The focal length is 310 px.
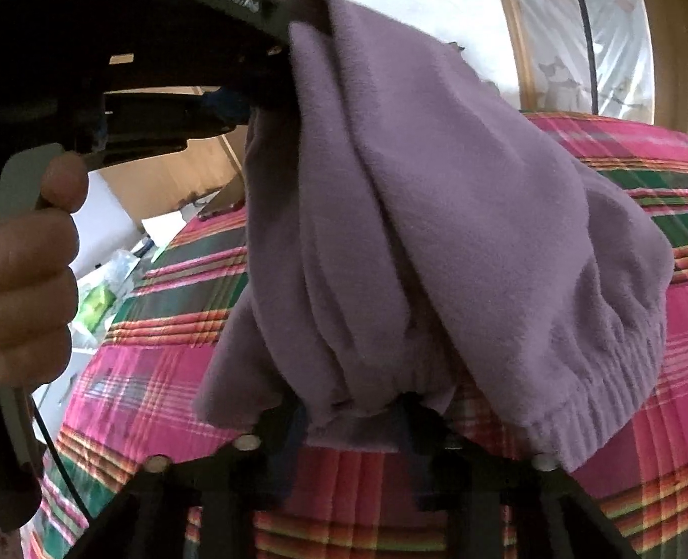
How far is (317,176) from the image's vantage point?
7.5 centimetres

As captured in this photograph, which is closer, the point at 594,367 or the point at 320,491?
the point at 594,367

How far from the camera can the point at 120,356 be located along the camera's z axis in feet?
0.746

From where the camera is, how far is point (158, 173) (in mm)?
1029

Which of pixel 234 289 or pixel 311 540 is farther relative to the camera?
pixel 234 289

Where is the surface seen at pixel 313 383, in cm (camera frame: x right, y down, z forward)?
(-1.1, 3.5, 10.1)

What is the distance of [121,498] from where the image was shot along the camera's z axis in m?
0.047

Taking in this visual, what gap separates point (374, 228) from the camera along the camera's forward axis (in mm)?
76

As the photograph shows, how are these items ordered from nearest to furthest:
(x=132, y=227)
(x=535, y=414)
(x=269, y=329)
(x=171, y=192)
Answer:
1. (x=535, y=414)
2. (x=269, y=329)
3. (x=171, y=192)
4. (x=132, y=227)

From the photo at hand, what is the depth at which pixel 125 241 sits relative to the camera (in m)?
1.299

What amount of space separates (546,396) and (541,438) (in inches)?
0.55

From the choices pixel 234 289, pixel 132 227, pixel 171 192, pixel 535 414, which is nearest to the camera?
pixel 535 414

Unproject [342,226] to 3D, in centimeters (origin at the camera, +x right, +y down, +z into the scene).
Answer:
(0.0, -1.3, 7.7)

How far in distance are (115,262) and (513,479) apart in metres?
1.076

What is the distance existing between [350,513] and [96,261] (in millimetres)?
1607

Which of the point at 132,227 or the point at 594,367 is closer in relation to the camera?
the point at 594,367

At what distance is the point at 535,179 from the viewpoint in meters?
0.081

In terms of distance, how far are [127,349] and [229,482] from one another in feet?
0.799

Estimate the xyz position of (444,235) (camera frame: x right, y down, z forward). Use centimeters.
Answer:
(2.4, -1.1, 7.1)

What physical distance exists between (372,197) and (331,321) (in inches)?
1.48

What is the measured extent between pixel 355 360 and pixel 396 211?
4.8 cm

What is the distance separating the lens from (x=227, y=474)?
62mm

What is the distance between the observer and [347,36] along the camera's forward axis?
0.071m
